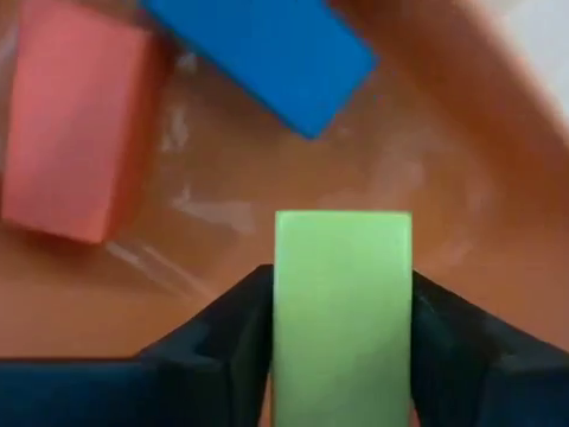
Query: Taking horizontal pixel position as a number rising toward the right, does the red-orange block at (90, 71) score lower than the lime-green block at (343, 249)?
Options: no | yes
Result: yes
Query: If I stand where the camera is, which way do I move my hand to go from the lime-green block at (343, 249) to the red-orange block at (90, 71), right or left?
Options: right | left
Result: left
